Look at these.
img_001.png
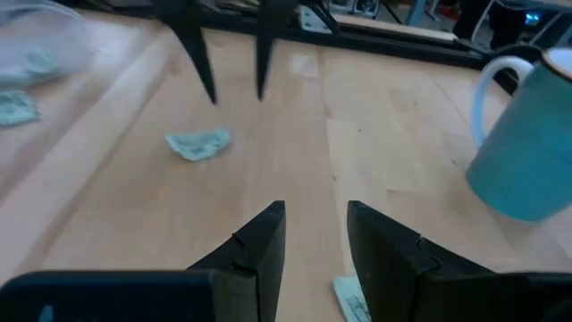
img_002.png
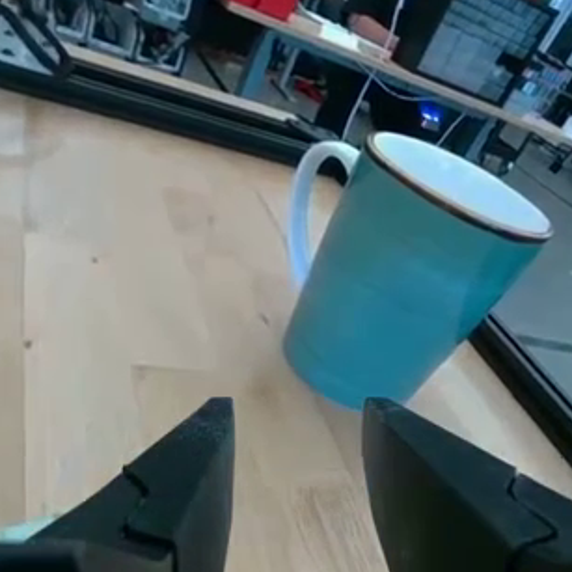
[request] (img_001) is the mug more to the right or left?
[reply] Right
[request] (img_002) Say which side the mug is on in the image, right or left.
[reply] Right
